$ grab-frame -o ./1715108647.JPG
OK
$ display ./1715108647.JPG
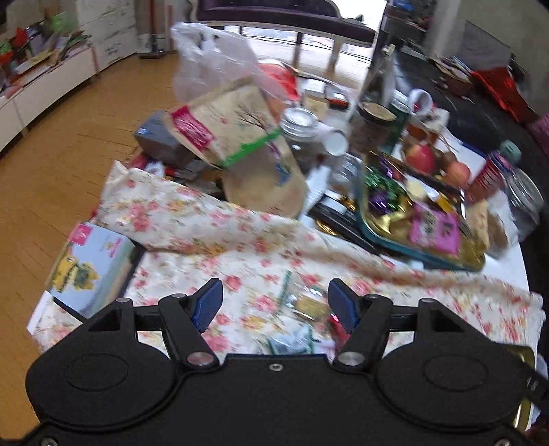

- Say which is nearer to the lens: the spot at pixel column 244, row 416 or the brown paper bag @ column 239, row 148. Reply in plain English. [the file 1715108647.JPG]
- The spot at pixel column 244, row 416 is closer.
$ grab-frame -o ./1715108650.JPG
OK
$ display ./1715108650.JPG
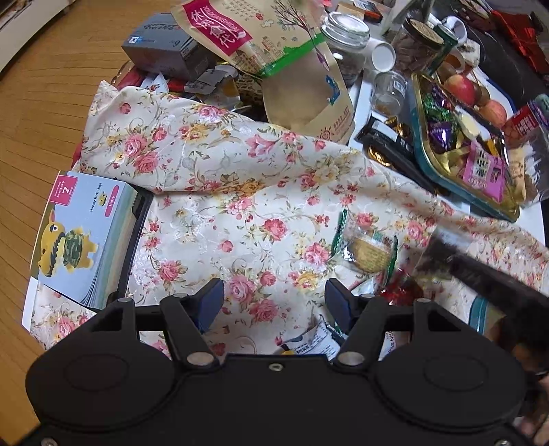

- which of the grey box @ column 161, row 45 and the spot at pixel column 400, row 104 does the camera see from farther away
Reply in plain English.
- My answer is the spot at pixel column 400, row 104.
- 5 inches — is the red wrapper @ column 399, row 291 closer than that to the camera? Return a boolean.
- false
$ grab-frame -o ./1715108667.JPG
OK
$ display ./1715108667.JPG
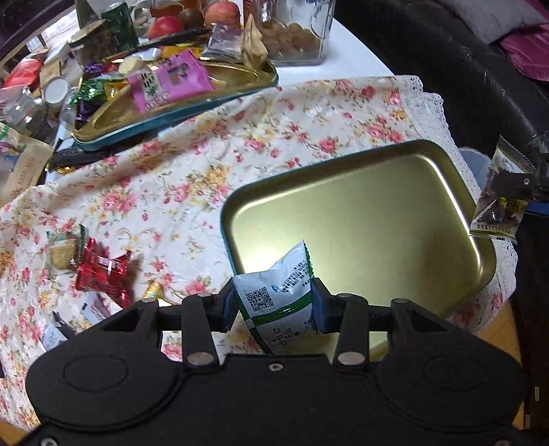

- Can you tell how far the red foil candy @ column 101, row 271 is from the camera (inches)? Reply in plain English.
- 8.4 inches, roughly.
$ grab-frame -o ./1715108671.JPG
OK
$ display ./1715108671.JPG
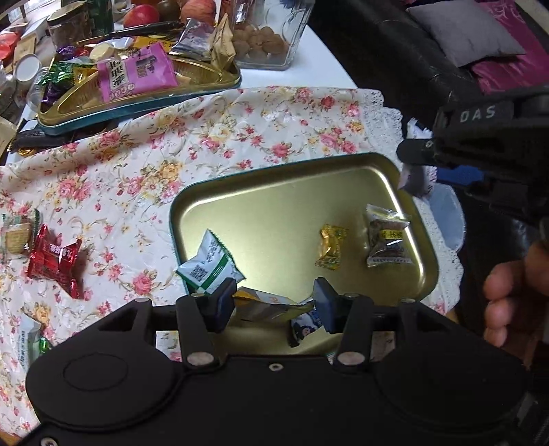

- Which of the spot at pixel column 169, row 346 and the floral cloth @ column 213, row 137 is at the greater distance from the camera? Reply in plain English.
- Looks like the floral cloth @ column 213, row 137.
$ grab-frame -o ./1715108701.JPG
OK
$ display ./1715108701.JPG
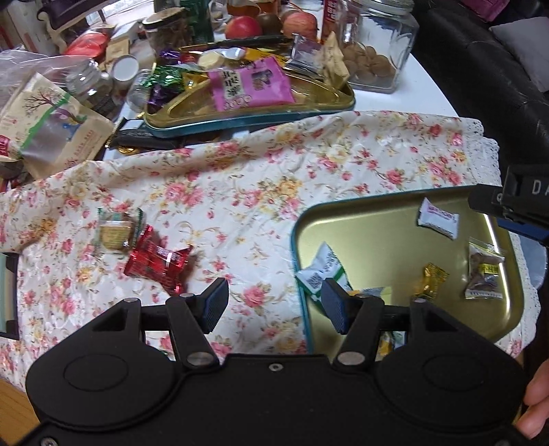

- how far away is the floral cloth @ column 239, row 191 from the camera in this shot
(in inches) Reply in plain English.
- I'd say 12.2 inches.
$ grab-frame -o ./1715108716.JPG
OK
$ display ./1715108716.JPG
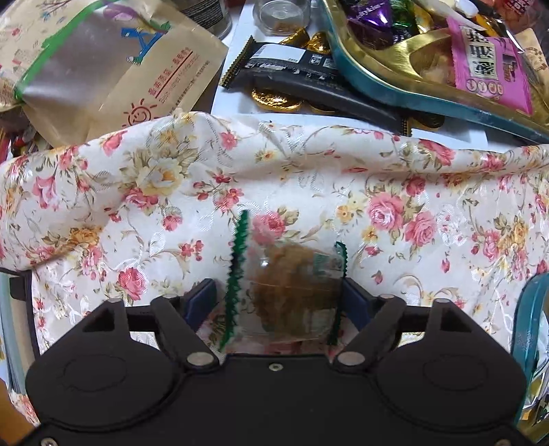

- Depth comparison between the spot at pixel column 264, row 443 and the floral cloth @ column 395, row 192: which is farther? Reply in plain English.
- The floral cloth @ column 395, row 192 is deeper.
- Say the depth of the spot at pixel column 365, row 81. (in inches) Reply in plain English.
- Around 5.2 inches.
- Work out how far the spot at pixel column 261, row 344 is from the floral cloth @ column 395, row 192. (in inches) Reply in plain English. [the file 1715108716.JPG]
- I get 5.4 inches.
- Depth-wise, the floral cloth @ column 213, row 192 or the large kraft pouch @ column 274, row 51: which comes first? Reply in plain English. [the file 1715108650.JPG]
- The large kraft pouch is closer.
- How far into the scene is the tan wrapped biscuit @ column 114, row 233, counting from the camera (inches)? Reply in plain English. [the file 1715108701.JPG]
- It's 10.4 inches away.
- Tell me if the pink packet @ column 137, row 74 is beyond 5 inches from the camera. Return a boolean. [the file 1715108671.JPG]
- true
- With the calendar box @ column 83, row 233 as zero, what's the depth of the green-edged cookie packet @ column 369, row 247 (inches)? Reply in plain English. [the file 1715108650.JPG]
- 2.5 inches farther.
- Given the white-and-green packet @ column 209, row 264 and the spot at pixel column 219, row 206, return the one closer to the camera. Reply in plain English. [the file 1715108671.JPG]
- It looks like the white-and-green packet @ column 209, row 264 is nearer.
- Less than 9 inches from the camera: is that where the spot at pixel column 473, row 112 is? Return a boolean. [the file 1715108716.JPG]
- true
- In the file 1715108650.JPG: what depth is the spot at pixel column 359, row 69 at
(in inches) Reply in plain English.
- Somewhere near 12.2 inches.
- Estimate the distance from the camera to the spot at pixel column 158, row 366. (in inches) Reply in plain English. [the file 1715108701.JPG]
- Its depth is about 2.1 inches.
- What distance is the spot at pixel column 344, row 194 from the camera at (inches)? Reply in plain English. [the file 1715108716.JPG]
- I'd say 6.7 inches.
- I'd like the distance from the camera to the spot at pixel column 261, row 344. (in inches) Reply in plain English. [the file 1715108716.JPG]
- It's 6.0 inches away.
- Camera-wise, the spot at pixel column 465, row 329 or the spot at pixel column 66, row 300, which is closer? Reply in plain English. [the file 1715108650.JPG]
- That would be the spot at pixel column 465, row 329.
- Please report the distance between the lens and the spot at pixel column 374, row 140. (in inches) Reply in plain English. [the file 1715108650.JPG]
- Close to 12.1 inches.
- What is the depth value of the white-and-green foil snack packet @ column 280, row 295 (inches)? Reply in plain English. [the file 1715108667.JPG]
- The white-and-green foil snack packet @ column 280, row 295 sits about 5.3 inches away.
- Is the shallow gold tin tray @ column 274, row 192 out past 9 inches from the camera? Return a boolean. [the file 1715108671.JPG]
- true
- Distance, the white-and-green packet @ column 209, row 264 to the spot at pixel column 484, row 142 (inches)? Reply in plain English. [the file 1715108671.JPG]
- Close to 8.7 inches.
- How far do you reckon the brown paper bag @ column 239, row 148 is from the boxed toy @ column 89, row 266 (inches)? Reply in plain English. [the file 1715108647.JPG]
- I'd say 11.0 inches.
